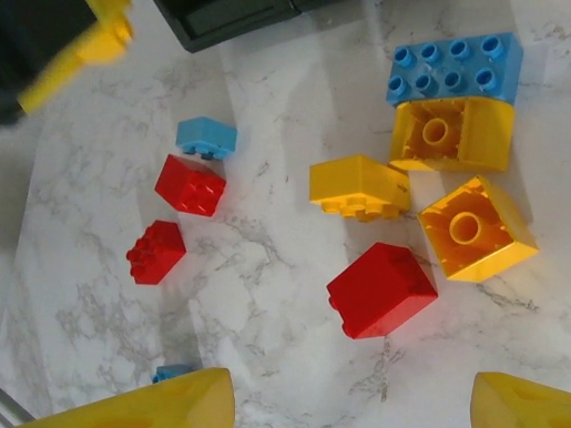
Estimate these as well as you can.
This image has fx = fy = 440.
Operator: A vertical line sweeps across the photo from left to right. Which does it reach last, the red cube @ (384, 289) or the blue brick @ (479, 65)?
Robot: The blue brick
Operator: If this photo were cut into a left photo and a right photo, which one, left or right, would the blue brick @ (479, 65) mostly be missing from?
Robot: Left
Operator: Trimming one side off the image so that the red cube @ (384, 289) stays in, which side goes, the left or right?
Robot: Left
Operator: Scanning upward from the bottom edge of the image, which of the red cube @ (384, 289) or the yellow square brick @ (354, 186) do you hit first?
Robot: The red cube
